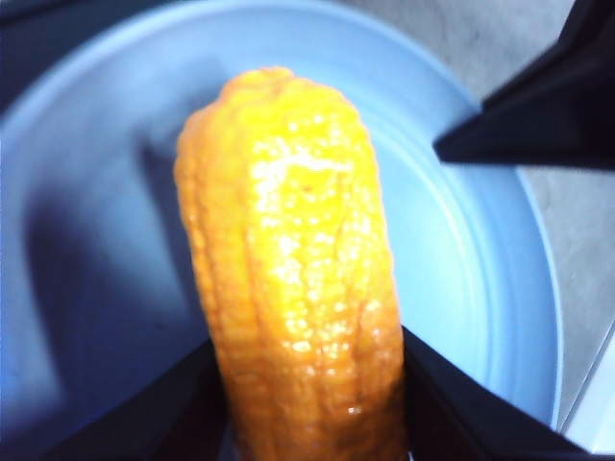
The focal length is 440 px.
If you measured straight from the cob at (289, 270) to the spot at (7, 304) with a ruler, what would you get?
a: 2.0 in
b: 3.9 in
b
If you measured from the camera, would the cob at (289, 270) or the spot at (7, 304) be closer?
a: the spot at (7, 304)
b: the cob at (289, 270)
b
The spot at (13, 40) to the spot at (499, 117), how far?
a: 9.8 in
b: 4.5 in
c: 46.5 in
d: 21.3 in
a
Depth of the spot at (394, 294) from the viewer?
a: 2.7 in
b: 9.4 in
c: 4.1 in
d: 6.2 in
c
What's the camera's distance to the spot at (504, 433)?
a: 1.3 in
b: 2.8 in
b
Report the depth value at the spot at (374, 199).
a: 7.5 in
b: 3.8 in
b
